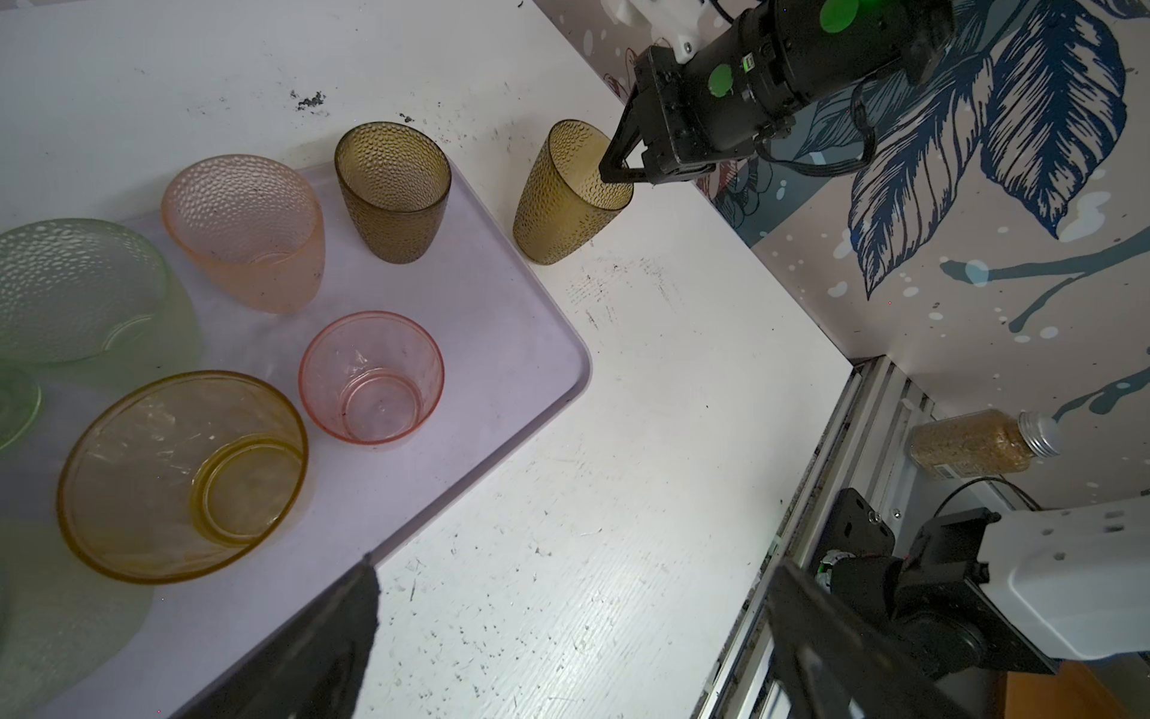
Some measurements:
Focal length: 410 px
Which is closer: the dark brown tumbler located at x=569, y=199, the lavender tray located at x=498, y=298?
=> The dark brown tumbler.
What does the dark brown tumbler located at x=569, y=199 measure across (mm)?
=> ~75 mm.
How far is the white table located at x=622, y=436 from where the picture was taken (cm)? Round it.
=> ~36 cm.
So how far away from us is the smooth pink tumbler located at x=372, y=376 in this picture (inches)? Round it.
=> ~12 in.
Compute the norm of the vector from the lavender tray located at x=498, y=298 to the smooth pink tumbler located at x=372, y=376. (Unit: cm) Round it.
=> ~12 cm.
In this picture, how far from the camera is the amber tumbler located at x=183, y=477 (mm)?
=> ~228 mm.
